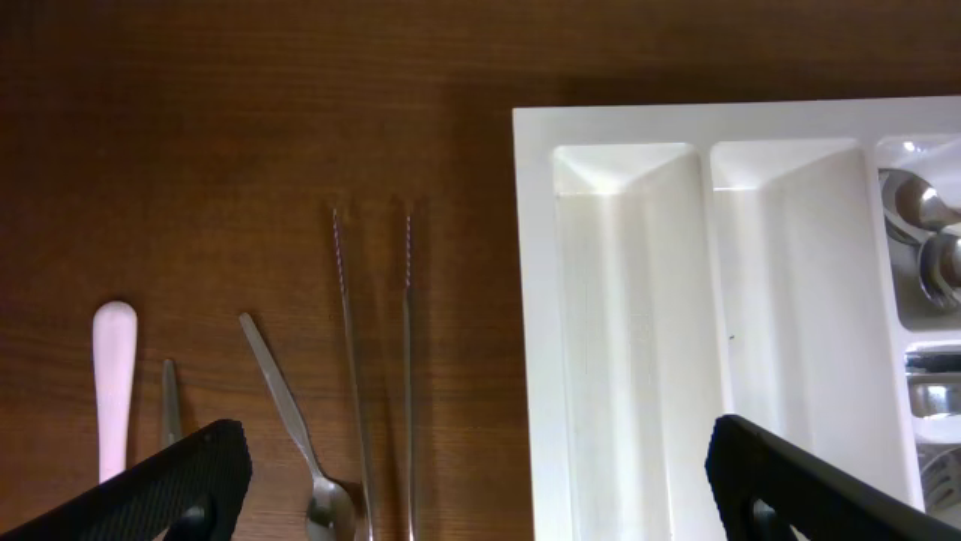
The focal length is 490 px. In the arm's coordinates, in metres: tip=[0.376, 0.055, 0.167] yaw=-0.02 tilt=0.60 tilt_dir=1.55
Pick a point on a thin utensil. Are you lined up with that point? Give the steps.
Thin utensil: pixel (338, 241)
Going straight down, the gripper lands at: (479, 378)
Offset right in the image ≈ -0.081 m
Offset up in the image ≈ 0.075 m
Image right, in the arm's axes = (cos(yaw), sin(yaw)) = (cos(-0.02), sin(-0.02)) = (1.000, -0.020)
Image up, in the arm's axes = (-sin(yaw), cos(yaw)) = (0.020, 1.000)
Move = offset right * image right + offset up * image up = -0.081 * (1.000, -0.020) + 0.075 * (0.020, 1.000) = (-0.080, 0.077) m
Goal = tip + move = (0.376, 0.055) + (-0.080, 0.077) = (0.296, 0.132) m
Length of the move = sqrt((-0.080)^2 + 0.077^2) = 0.111 m
Lined up (within 0.02 m)? 0.111 >= 0.02, so no
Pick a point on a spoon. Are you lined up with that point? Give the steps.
Spoon: pixel (332, 513)
Going straight down, the gripper lands at: (479, 378)
Offset right in the image ≈ -0.078 m
Offset up in the image ≈ -0.072 m
Image right, in the arm's axes = (cos(yaw), sin(yaw)) = (cos(-0.02), sin(-0.02)) = (1.000, -0.020)
Image up, in the arm's axes = (-sin(yaw), cos(yaw)) = (0.020, 1.000)
Move = offset right * image right + offset up * image up = -0.078 * (1.000, -0.020) + (-0.072) * (0.020, 1.000) = (-0.079, -0.070) m
Goal = tip + move = (0.376, 0.055) + (-0.079, -0.070) = (0.297, -0.015) m
Length of the move = sqrt((-0.079)^2 + (-0.070)^2) = 0.106 m
Lined up (within 0.02 m)? 0.106 >= 0.02, so no
